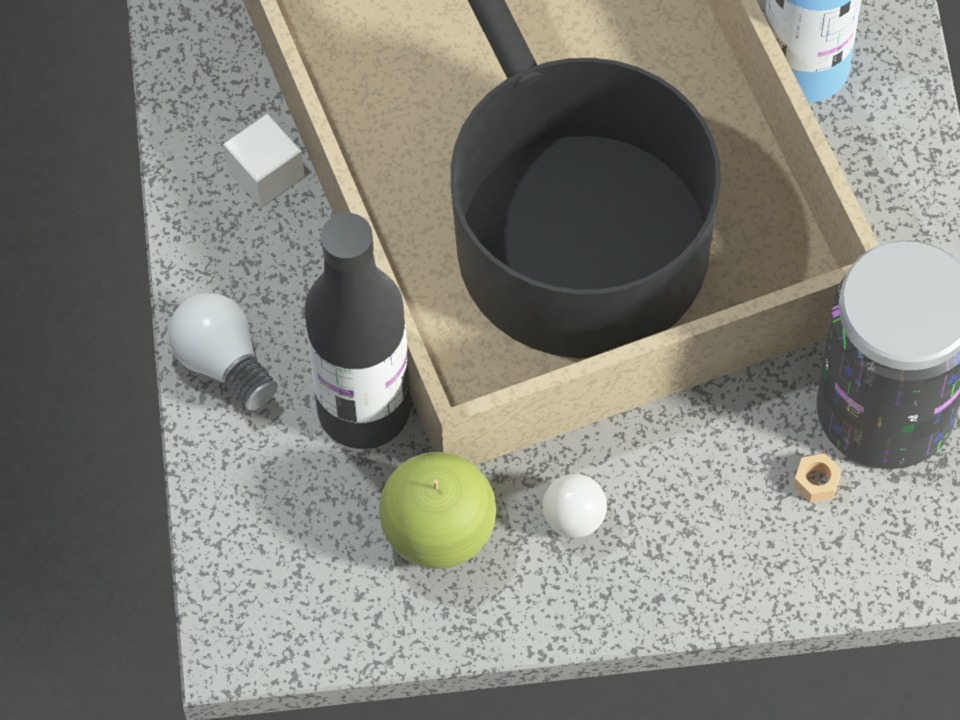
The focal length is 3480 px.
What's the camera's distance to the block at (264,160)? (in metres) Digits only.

2.26

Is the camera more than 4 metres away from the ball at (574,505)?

no

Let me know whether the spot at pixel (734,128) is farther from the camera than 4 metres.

no

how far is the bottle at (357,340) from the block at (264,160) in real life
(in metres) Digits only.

0.23

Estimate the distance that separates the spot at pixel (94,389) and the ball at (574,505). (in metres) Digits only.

0.90

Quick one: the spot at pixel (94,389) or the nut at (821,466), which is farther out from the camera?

spot at pixel (94,389)

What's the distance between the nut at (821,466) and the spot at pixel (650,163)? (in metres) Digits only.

0.24

